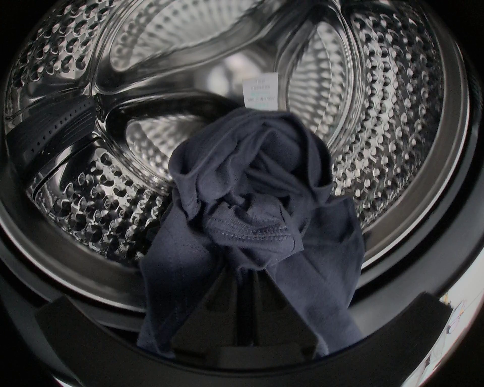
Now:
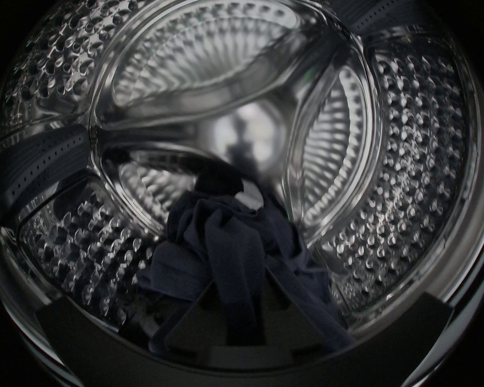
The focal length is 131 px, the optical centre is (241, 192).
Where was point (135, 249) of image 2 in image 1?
[146, 199]
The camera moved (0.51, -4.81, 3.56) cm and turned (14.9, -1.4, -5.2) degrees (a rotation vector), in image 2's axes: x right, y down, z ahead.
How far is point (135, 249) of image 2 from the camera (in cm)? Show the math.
Match in image 1: (146, 199)
Lens distortion: too large to triangulate
Depth ≈ 17.8 cm
